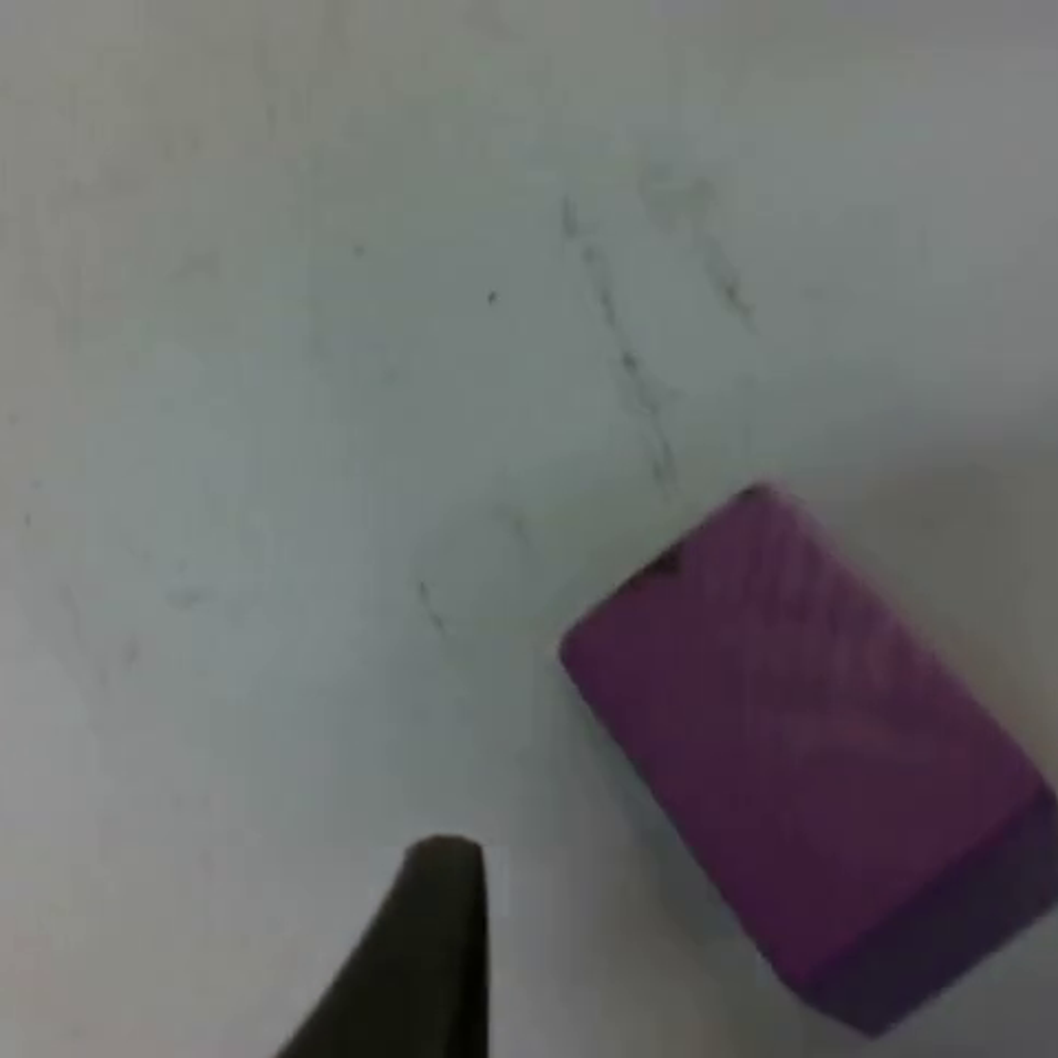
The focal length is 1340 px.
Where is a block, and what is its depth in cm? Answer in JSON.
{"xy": [818, 750], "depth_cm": 12.7}
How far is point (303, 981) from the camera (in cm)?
14.9
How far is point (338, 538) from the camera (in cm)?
14.0
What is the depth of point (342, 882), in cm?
14.7
